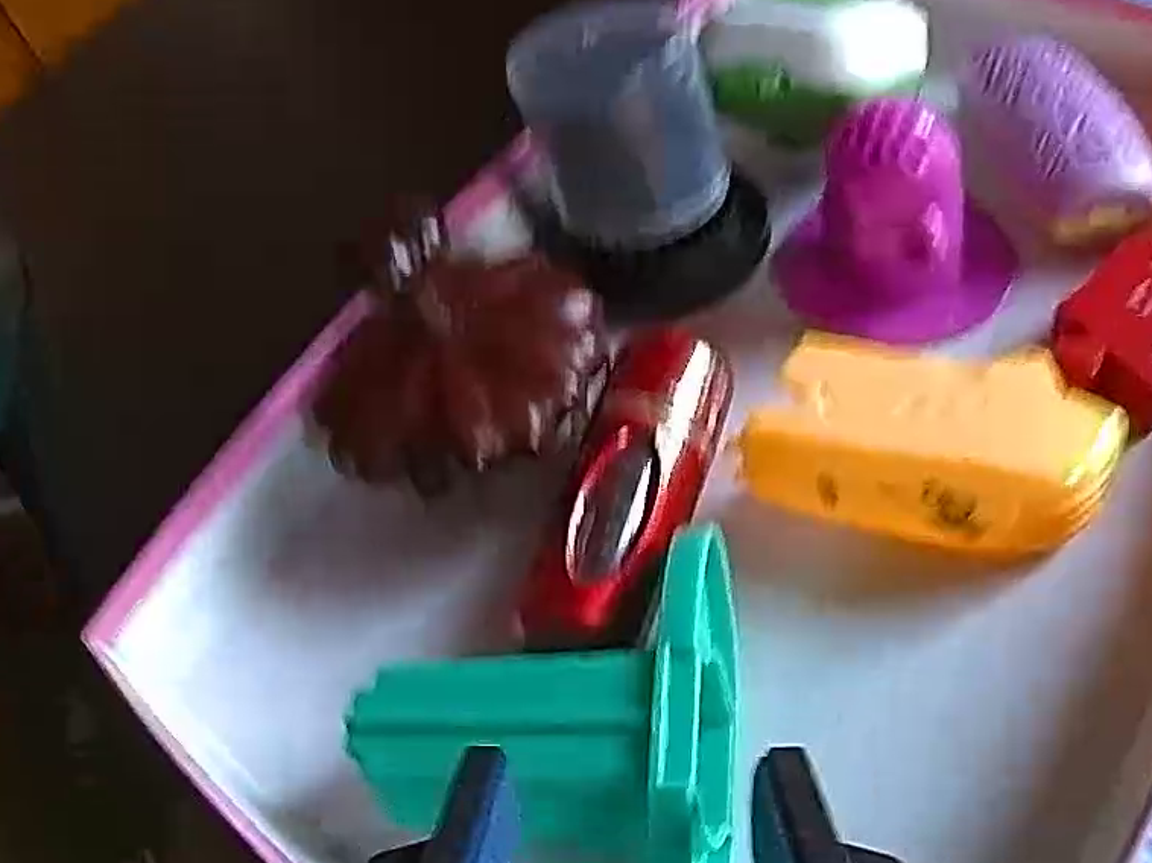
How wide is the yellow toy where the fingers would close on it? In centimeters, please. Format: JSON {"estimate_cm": 3.4}
